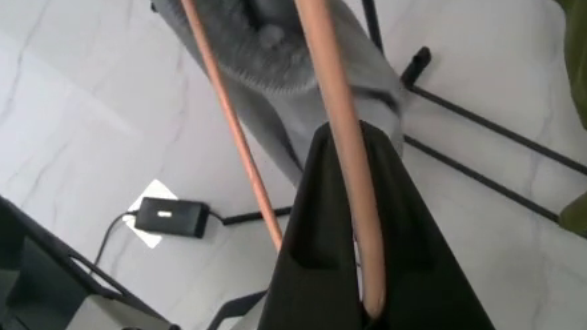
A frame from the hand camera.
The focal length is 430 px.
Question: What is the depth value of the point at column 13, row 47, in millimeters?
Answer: 1722 mm

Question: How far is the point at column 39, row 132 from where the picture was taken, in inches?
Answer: 59.4 in

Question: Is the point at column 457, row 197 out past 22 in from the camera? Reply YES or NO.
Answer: YES

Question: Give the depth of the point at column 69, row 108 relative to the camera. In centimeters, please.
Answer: 151.2 cm

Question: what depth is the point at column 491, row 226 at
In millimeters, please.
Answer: 1011 mm

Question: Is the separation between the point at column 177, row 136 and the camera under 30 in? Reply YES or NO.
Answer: NO

